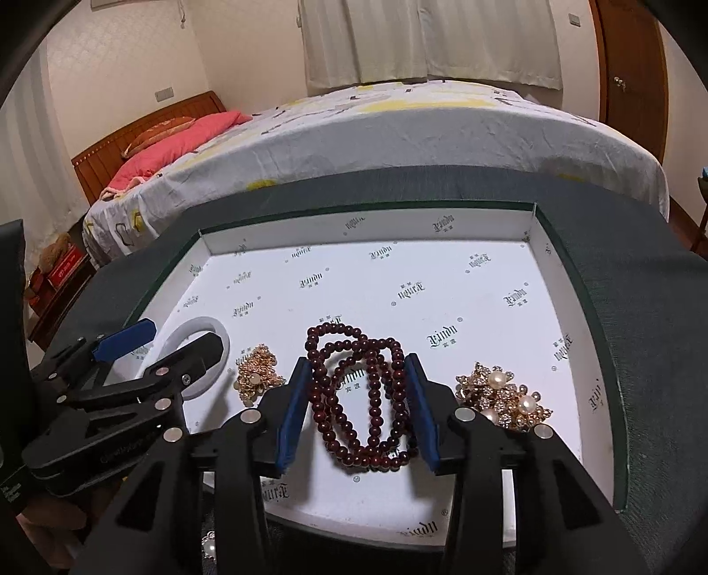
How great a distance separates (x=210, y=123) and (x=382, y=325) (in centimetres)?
157.3

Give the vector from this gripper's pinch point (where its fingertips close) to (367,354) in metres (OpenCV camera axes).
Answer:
(0.004, -0.006, 0.014)

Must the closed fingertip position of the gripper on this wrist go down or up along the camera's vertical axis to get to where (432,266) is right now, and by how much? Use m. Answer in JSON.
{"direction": "up", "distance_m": 0.058}

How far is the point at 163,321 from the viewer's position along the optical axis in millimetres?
211

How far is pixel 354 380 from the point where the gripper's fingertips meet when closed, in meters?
0.02

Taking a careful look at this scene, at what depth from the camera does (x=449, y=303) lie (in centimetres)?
16.6

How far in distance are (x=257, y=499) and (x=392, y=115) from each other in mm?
468

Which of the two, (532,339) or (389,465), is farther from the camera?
(532,339)

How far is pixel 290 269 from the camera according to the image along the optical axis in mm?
223

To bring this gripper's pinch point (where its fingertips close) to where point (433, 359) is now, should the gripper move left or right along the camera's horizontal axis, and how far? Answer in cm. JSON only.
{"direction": "right", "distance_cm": 4.0}

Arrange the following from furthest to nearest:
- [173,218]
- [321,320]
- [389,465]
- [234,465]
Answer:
1. [173,218]
2. [321,320]
3. [389,465]
4. [234,465]

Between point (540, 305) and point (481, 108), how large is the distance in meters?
0.35

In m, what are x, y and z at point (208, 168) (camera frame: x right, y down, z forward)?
(-0.343, -0.294, 0.503)

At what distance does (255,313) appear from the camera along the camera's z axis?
0.20m

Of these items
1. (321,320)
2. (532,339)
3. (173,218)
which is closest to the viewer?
(532,339)

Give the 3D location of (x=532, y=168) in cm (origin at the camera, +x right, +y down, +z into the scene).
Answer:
(27.7, -20.5, 33.1)

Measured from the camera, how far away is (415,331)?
0.16 m

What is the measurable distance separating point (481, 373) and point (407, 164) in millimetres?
372

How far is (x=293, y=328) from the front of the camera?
0.581 feet

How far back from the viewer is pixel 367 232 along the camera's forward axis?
8.73 inches

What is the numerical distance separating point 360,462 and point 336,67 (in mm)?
1940

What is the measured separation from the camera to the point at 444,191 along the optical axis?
1.004ft

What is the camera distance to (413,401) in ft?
0.32

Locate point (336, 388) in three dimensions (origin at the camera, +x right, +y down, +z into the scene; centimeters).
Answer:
(-1.1, 4.9, 14.0)

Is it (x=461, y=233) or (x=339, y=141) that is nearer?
(x=461, y=233)

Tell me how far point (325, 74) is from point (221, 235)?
5.707 ft

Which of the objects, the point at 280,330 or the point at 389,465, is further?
the point at 280,330
